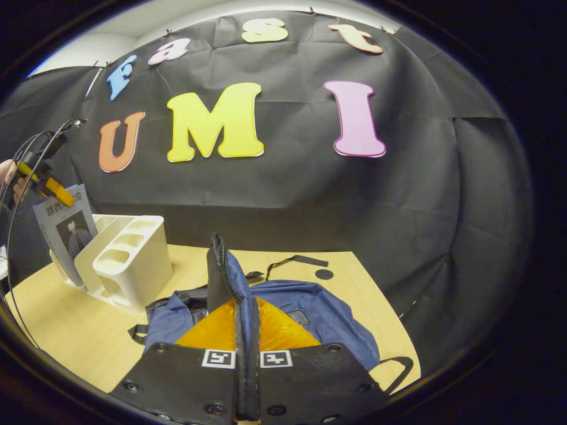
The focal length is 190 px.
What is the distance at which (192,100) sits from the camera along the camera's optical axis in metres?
0.539

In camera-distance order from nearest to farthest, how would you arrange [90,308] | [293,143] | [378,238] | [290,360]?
[290,360] → [90,308] → [293,143] → [378,238]

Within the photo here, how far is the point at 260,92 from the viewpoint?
52.4 cm

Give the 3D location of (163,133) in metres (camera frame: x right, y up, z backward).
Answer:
(-0.422, 0.357, -0.570)

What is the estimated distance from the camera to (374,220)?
1.987ft

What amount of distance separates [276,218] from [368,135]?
411mm

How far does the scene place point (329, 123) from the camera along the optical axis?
515mm

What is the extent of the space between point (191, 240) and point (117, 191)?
44.2cm

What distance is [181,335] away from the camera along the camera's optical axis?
0.236m

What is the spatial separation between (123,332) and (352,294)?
56.1 cm

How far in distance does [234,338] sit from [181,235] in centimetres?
68.2

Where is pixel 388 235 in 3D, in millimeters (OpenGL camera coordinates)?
(370, -76, -603)

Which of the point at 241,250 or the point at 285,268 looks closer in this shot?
the point at 285,268

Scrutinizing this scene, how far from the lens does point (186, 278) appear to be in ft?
1.522

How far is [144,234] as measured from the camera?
0.370 m

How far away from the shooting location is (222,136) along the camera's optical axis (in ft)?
1.844

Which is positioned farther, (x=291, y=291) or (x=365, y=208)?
(x=365, y=208)

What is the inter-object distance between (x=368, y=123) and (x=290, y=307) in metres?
0.588

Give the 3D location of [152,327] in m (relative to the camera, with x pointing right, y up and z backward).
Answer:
(-0.234, -0.242, -0.235)

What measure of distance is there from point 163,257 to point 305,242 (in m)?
0.451

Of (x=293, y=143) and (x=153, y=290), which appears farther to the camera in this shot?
(x=293, y=143)

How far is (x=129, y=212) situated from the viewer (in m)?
0.627

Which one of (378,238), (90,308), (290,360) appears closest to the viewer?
(290,360)
